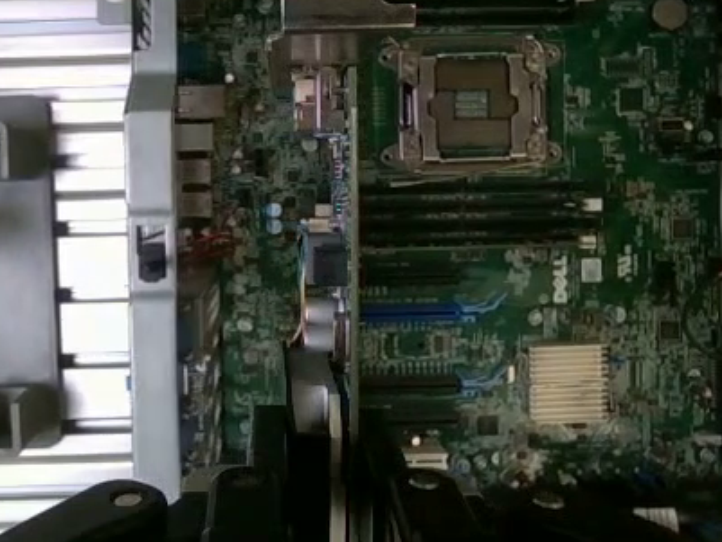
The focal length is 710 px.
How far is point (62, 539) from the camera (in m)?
0.10
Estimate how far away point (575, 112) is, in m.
0.40
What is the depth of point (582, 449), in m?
0.40
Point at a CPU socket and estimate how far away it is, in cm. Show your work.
Pixel: (474, 90)
Edge pixels: (398, 106), (546, 106)
Size in the image = 546 - 398 = 148 px
Real size: about 8.2 cm
Depth = focal length * real size / size in the image = 710 * 8.2 / 148 = 39.3 cm
